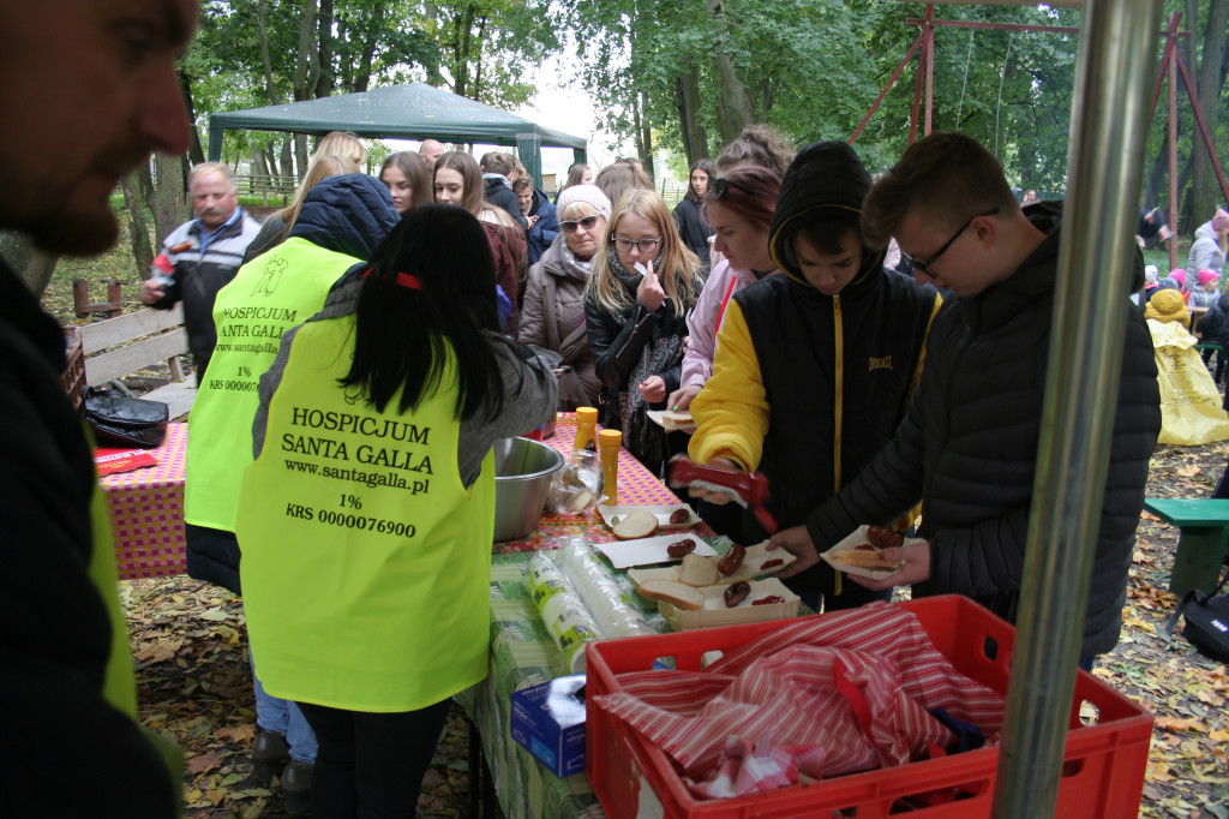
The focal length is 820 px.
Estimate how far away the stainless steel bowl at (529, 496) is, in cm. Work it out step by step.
Edge pixels: (522, 437), (522, 538)
Actual span ≈ 29.4 cm
Span in the image = 538 - 437 = 101 px
Depth = focal length * actual span / span in the image = 820 * 29.4 / 101 = 238.7 cm
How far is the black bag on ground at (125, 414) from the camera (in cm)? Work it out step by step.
Edge pixels: (83, 414), (168, 423)
Actual span ≈ 33.4 cm
Span in the image = sqrt((168 - 83)^2 + (423 - 414)^2) = 85 px
Depth = focal length * actual span / span in the image = 820 * 33.4 / 85 = 322.2 cm
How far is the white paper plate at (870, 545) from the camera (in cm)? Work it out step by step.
Edge pixels: (821, 556), (920, 538)
Actual span ≈ 23.2 cm
Span in the image = sqrt((920 - 821)^2 + (556 - 538)^2) = 101 px
Depth = focal length * actual span / span in the image = 820 * 23.2 / 101 = 188.4 cm
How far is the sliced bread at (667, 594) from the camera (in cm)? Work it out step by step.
Edge pixels: (638, 583), (703, 606)
Actual span ≈ 15.6 cm
Span in the image = sqrt((703 - 638)^2 + (606 - 583)^2) = 69 px
Depth = focal length * actual span / span in the image = 820 * 15.6 / 69 = 185.4 cm
